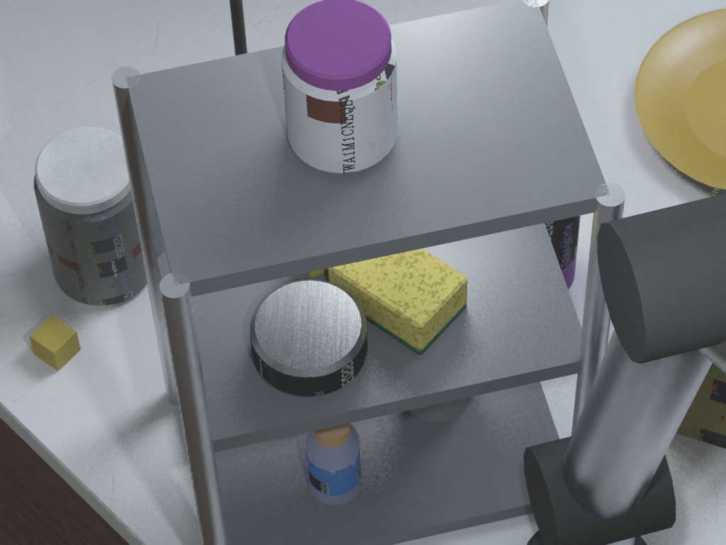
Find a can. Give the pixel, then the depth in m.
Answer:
[308, 338], 1.661 m

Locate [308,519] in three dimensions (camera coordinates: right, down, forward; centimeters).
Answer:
(-4.3, 19.7, 184.3)

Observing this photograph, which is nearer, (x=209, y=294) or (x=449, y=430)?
(x=209, y=294)

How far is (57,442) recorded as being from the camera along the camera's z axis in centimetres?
190.8

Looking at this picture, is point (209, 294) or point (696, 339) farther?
point (209, 294)

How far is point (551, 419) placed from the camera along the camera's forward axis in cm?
189.1

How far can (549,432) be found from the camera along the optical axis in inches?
74.16

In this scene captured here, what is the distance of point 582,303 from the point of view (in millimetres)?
1976

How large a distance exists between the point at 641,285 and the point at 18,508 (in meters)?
1.52

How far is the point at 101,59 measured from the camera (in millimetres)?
2145

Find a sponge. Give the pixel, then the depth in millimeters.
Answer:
(406, 294), 1676 millimeters

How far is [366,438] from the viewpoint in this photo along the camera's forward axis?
1.88m

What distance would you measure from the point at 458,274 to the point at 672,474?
31.1cm

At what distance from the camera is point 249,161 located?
1.55m

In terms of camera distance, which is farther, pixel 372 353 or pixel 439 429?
pixel 439 429

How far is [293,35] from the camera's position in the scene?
1477 mm

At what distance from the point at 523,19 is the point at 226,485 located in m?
0.48

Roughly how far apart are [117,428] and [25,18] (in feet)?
1.53

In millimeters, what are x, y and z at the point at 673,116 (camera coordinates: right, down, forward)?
(280, -141, 2080)
